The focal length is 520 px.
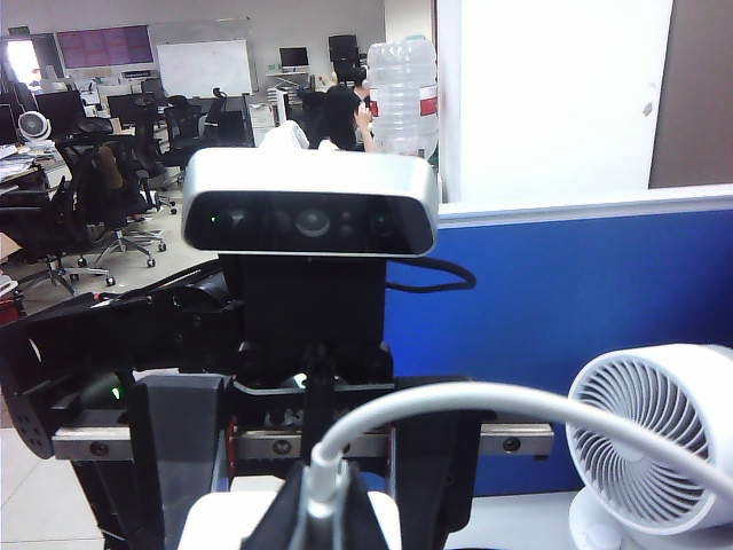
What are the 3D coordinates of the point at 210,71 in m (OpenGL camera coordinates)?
(-1.743, 2.160, -5.603)

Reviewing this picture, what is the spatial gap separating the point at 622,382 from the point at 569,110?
1.177m

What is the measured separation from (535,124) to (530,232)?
1.110m

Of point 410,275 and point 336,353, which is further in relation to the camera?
point 410,275

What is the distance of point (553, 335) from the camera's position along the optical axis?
0.647 metres

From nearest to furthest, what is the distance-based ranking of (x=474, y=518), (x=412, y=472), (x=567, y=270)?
(x=412, y=472) < (x=567, y=270) < (x=474, y=518)

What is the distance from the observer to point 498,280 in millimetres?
614

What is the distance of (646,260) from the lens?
600mm

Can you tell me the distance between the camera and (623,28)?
1.450m

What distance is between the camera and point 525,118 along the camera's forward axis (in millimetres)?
1566

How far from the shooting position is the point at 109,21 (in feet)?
18.107

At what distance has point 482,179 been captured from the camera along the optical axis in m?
1.651

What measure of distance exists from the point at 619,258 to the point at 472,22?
1103 mm

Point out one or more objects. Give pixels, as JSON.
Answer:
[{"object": "Type-C charging cable", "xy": [504, 403]}]

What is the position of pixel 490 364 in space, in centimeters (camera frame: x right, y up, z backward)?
(15.1, -11.7, -66.8)

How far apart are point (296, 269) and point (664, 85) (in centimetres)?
166.9

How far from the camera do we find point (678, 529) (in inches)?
20.46

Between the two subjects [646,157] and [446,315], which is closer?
[446,315]
